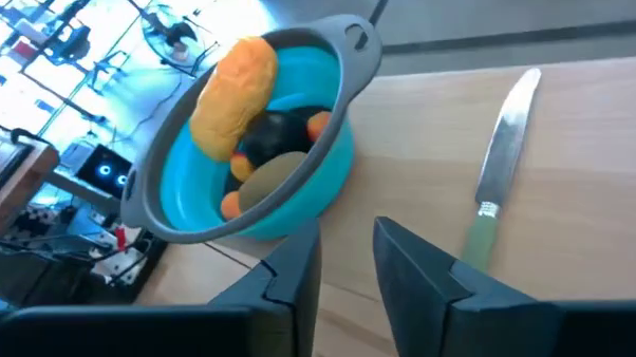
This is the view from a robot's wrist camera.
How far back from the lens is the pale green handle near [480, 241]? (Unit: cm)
20

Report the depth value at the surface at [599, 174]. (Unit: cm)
19

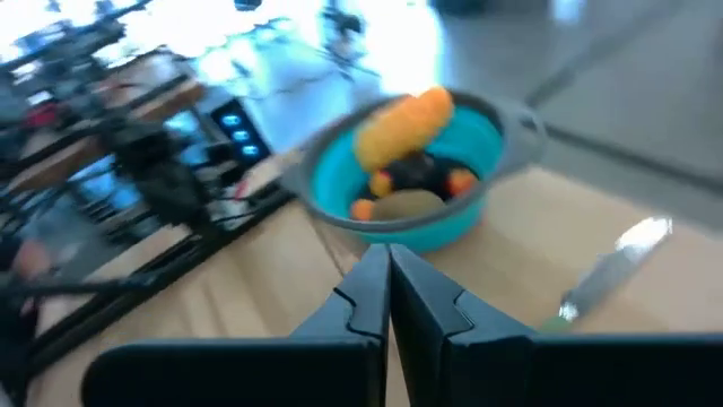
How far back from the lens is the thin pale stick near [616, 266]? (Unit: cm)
28

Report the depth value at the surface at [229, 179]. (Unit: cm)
51

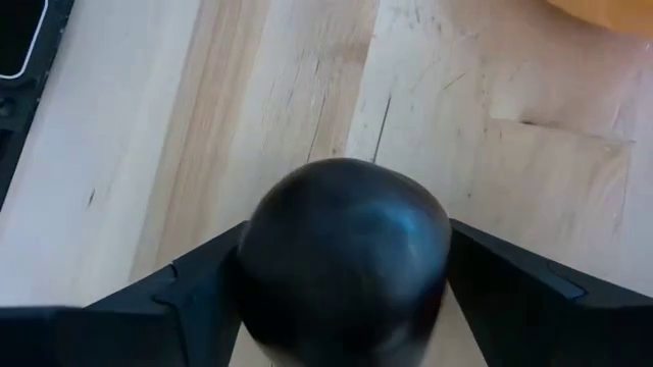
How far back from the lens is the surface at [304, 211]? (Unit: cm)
7

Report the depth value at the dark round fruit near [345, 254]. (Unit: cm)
7

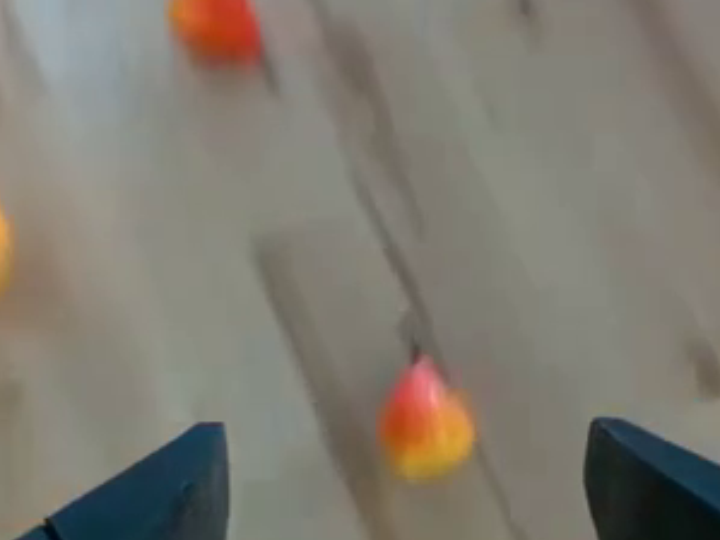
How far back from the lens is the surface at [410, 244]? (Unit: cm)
27

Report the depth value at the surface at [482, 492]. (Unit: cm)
25

